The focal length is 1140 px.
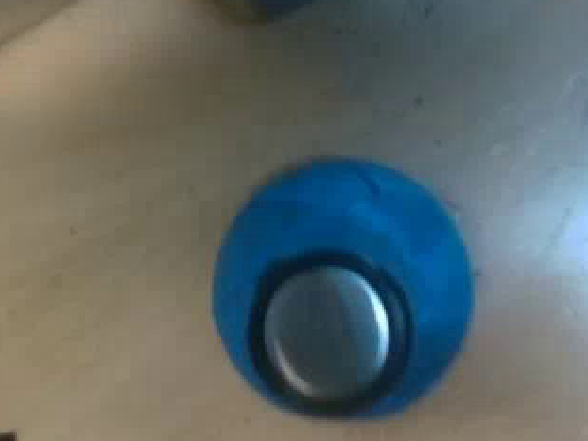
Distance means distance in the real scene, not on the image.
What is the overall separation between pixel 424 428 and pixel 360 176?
5.3cm

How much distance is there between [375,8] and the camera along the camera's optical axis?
230mm

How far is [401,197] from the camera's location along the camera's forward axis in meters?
0.21

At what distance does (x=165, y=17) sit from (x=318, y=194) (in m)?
0.05

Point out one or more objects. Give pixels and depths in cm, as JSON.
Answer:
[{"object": "blue tamper", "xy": [341, 286], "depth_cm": 15.7}]

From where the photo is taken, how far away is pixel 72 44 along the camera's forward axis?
9.26 inches

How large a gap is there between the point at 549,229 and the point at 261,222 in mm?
58

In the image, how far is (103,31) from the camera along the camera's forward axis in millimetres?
235

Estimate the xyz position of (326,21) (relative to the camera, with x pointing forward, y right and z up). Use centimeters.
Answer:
(23.1, 0.6, 4.0)

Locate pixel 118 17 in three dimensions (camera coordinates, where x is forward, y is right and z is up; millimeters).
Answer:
(234, -35, 40)

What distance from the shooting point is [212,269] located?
0.23 metres

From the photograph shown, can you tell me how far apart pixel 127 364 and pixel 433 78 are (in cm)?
8.4

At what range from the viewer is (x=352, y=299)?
157 millimetres

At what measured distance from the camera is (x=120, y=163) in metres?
0.23

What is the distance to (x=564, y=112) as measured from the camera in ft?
0.74
